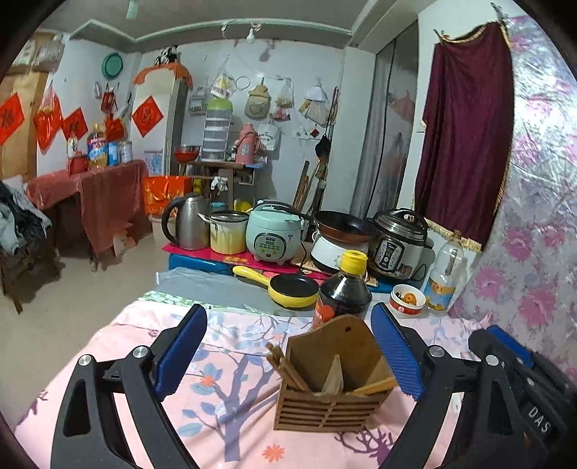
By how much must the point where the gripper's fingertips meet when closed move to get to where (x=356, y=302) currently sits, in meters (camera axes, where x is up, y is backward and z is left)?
(-0.038, -0.141, -0.087)

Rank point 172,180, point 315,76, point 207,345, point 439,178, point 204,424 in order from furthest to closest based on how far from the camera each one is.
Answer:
point 315,76
point 172,180
point 439,178
point 207,345
point 204,424

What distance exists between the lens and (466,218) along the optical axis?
608 mm

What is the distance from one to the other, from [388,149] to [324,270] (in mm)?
1752

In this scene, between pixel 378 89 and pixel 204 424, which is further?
pixel 378 89

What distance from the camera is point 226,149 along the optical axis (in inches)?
74.60

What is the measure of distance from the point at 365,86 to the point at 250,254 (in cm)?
196.3

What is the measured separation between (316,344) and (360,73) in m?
2.33

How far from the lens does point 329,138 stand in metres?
1.99

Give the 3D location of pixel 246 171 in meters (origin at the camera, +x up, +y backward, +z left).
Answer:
(0.671, -1.905, 0.384)

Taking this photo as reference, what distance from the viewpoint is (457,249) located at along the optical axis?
22.95 inches

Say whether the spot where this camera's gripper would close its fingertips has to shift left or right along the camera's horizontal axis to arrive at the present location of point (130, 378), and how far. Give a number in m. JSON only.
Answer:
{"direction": "left", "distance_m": 0.057}

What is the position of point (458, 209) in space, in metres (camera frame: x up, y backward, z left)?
(0.139, -0.660, -0.646)

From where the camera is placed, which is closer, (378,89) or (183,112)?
(378,89)

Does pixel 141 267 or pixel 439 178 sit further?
pixel 141 267

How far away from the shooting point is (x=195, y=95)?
1817 millimetres

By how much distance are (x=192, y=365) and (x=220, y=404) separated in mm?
104

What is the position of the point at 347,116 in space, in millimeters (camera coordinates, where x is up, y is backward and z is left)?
(1228, -1801, -551)

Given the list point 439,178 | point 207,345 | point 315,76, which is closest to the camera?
point 207,345

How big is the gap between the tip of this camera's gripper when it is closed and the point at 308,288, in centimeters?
52.8

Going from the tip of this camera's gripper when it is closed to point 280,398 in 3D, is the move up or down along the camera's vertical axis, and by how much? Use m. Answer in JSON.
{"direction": "down", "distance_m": 0.155}

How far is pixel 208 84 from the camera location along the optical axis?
1.79 meters

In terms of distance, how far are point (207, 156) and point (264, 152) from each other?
572 mm

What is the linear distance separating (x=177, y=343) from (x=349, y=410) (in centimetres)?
27.3

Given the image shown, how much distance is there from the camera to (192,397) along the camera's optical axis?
0.28 metres

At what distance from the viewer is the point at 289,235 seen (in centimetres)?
79.7

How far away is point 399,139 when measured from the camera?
1.88 metres
